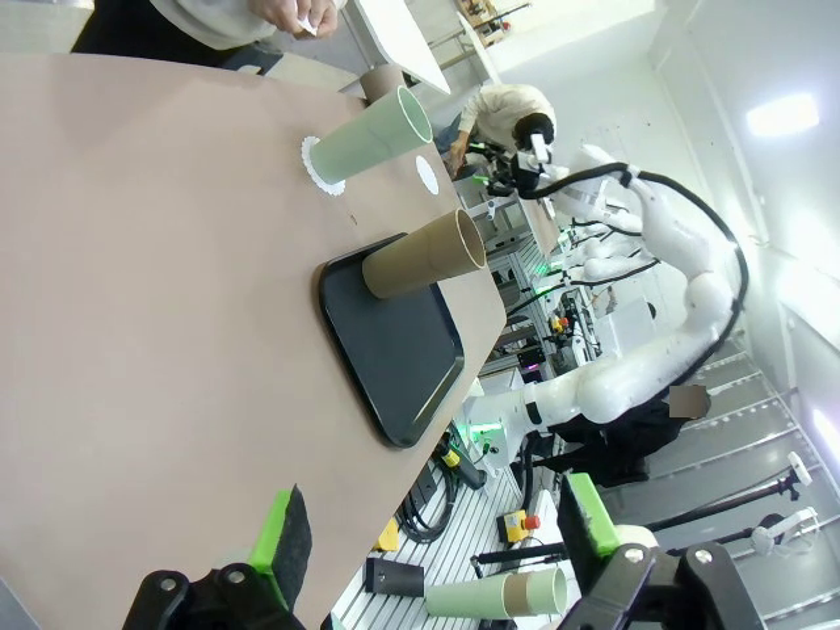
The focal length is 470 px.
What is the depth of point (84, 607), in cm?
21.4
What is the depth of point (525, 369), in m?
2.697
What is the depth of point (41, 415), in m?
0.240
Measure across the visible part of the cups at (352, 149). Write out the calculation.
True size ~ 18.6 cm
Endpoints: (309, 174), (424, 109)
Apparent size = sqrt((424 - 309)**2 + (174 - 109)**2) = 132 px
